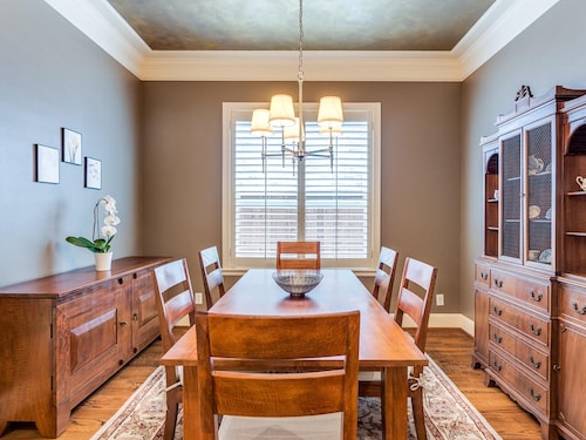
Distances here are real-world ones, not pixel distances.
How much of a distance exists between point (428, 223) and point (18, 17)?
3.86 metres

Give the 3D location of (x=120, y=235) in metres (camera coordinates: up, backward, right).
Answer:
(-0.15, -3.74, -1.68)

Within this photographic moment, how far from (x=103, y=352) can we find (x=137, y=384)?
0.38 m

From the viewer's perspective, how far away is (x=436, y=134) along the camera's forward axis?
411cm

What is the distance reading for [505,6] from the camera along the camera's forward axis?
9.89 ft

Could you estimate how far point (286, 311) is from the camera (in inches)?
71.8

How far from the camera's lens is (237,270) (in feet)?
13.6

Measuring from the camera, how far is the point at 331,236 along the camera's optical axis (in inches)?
163

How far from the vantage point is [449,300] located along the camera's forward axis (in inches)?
162

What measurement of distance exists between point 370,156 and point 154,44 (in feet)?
8.19

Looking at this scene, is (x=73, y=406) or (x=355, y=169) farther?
(x=355, y=169)

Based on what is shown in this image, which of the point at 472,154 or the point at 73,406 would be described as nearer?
the point at 73,406

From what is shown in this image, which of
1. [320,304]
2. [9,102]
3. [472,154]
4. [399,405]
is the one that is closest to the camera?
[399,405]

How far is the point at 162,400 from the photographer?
8.34 feet

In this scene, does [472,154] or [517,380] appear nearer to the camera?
[517,380]

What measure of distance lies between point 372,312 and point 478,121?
2.77 m

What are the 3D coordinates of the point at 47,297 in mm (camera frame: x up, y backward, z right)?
(-418, -2082, -1326)

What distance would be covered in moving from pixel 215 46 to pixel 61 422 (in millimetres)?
3373

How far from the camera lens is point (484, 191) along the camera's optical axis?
10.2 feet

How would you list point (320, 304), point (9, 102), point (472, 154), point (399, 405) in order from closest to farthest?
1. point (399, 405)
2. point (320, 304)
3. point (9, 102)
4. point (472, 154)

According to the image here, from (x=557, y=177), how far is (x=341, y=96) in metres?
2.48

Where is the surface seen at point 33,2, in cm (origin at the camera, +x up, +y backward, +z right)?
(143, -253, -171)

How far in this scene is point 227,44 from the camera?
3774mm
